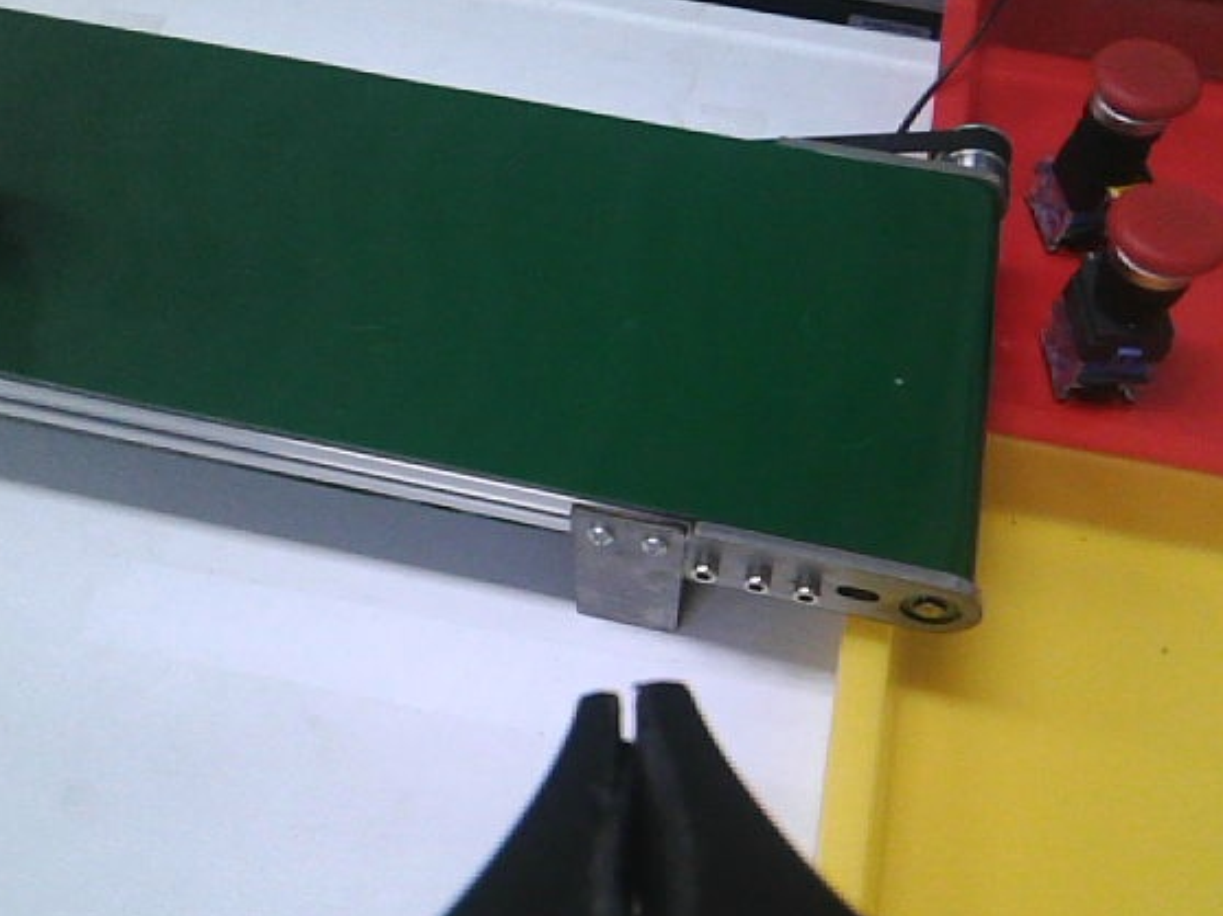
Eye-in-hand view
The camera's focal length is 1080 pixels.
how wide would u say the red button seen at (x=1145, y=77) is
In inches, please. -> 1.4 inches
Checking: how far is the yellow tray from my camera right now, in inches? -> 12.8 inches
